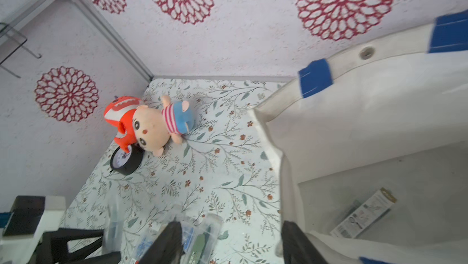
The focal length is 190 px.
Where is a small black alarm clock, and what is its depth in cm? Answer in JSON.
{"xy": [125, 162], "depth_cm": 55.0}
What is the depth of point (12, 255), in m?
0.206
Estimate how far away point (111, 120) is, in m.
0.612
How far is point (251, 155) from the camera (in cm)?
45.5
